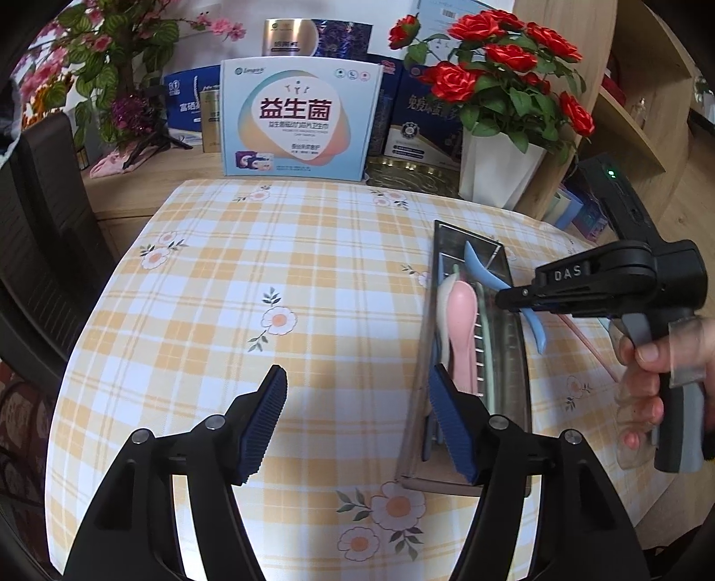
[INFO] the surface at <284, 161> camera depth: 46 centimeters.
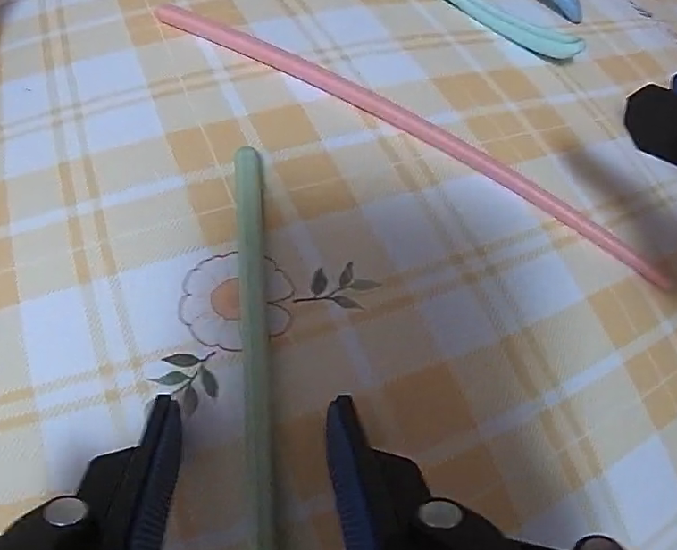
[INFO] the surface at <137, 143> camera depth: 17 centimeters.
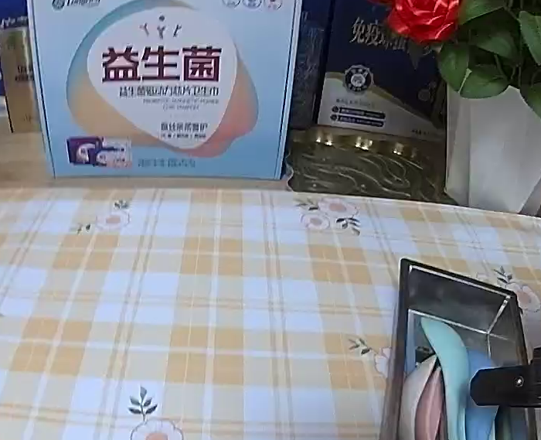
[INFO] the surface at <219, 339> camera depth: 31 centimeters.
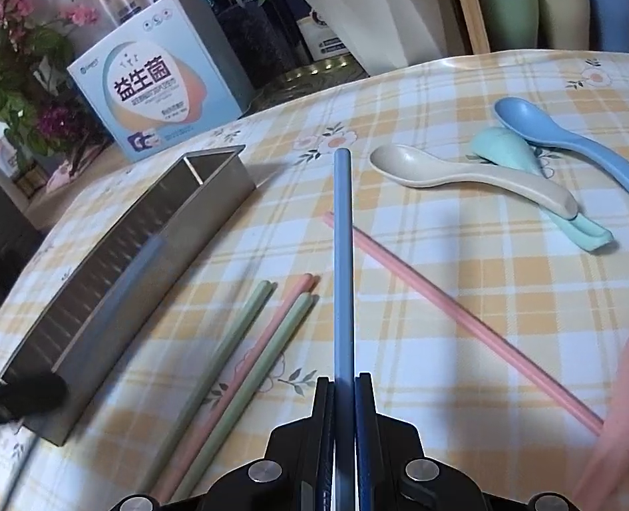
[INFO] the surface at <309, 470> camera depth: 8 centimeters.
